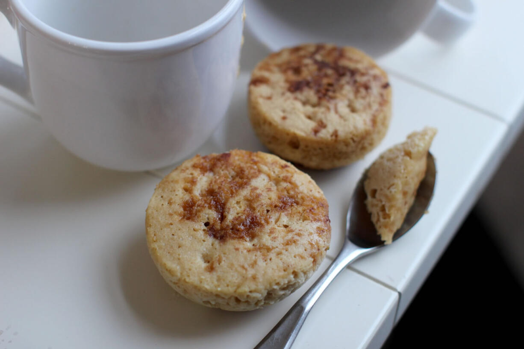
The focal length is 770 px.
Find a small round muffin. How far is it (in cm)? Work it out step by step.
Pixel: (236, 228)
Opposite edges: (147, 231), (329, 227)
Span in pixels = √((329 − 147)² + (231 − 227)²) = 182 px
True span ≈ 7.0 cm
Distance = focal length × true span ÷ span in pixels = 770 × 7.0 ÷ 182 = 29.6 cm
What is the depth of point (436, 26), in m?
0.406
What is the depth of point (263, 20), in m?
0.395
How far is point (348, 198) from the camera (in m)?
0.339
